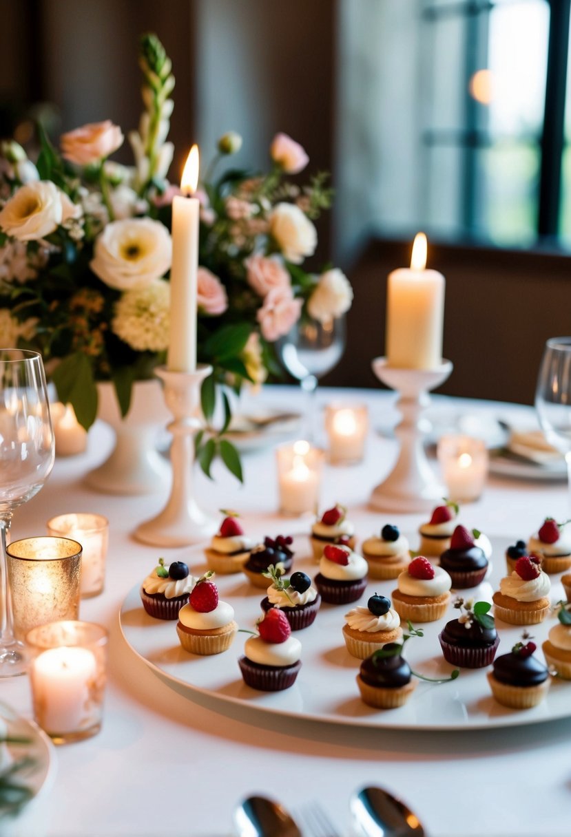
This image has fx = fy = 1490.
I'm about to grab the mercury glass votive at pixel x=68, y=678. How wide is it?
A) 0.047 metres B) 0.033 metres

A

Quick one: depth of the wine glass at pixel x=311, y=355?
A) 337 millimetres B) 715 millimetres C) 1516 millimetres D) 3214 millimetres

C

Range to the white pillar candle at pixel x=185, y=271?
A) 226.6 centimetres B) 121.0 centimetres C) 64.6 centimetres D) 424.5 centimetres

B

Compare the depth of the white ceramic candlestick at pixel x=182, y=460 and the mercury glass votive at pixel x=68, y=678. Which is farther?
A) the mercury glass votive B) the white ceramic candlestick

B

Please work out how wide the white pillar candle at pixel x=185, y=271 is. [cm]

2.0 centimetres

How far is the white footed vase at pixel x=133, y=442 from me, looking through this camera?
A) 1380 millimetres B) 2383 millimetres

A

